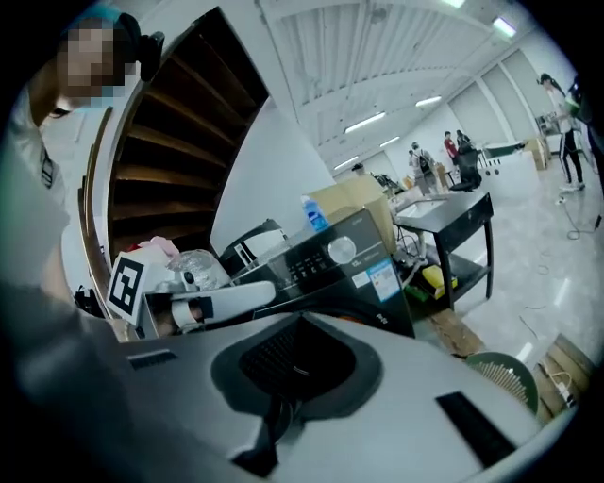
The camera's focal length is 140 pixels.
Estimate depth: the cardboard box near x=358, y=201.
893 millimetres
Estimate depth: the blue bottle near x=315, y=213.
429 millimetres
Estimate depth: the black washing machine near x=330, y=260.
347 millimetres
